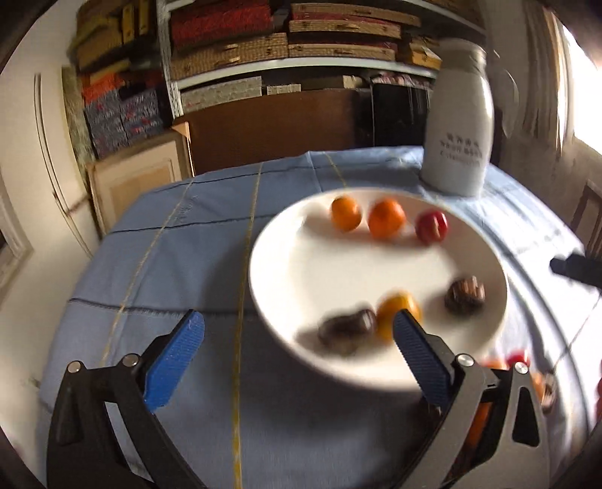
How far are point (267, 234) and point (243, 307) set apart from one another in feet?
0.26

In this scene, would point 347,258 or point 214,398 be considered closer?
point 214,398

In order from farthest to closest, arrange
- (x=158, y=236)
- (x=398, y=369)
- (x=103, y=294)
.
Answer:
(x=158, y=236) > (x=103, y=294) > (x=398, y=369)

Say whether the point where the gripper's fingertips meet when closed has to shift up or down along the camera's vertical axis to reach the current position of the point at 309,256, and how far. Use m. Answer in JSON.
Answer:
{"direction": "up", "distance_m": 0.025}

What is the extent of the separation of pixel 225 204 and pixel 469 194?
0.44 meters

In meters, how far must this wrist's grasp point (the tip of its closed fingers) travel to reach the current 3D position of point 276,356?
0.07

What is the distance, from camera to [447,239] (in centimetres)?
23.8

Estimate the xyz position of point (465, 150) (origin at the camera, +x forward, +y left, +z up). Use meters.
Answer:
(0.291, -0.286, 0.165)

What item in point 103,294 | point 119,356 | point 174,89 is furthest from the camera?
point 174,89

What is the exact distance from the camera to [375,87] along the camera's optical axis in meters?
0.83

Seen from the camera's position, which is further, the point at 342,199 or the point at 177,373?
the point at 342,199

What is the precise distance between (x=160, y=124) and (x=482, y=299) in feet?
4.39

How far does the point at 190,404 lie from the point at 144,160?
3.684 ft

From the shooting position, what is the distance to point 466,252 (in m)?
0.21

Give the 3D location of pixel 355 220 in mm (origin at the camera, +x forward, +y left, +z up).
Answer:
(266, -68, 32)

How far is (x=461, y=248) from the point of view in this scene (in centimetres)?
22.1

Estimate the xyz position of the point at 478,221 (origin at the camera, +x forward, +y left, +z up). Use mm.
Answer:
(281, -285, 40)

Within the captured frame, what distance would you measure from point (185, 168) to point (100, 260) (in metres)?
0.79

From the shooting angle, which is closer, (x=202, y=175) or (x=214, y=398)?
(x=214, y=398)

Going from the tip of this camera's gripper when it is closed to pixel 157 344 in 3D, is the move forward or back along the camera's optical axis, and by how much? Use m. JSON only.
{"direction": "back", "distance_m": 0.056}

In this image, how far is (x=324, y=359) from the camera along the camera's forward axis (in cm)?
13.7

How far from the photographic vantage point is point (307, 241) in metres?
0.26

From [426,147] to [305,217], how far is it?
0.29m

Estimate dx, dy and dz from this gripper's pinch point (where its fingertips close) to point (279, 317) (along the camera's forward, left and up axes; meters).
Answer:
(0.039, 0.013, -0.018)

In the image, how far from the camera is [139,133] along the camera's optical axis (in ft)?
2.98

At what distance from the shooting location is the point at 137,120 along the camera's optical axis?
2.840ft

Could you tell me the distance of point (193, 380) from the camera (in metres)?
0.15
